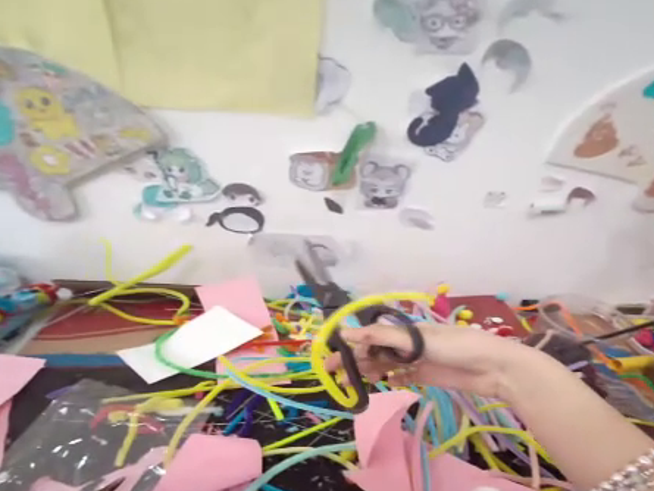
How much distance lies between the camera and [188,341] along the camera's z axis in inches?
20.29

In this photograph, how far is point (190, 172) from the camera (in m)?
0.604

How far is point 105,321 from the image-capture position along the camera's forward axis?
1.912 feet

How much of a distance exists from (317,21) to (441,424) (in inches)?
20.50

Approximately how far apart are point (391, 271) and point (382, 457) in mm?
378

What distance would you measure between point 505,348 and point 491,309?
421 millimetres

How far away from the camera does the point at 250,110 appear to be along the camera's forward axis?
1.853 feet

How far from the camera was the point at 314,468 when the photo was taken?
0.359m

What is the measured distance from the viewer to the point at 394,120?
579 millimetres

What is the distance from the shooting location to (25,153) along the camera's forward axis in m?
0.580

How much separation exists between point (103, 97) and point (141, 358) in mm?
359

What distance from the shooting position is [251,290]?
0.585 m

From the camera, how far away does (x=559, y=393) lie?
24.4 centimetres

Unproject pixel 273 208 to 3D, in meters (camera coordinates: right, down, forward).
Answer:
(-0.067, -0.057, 0.628)

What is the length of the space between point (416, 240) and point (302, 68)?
292 mm

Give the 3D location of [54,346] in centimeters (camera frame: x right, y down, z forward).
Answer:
(-31.3, 15.5, 53.5)

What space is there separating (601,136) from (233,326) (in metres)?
0.535

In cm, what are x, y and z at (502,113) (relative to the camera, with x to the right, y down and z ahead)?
(20.2, -19.3, 57.7)
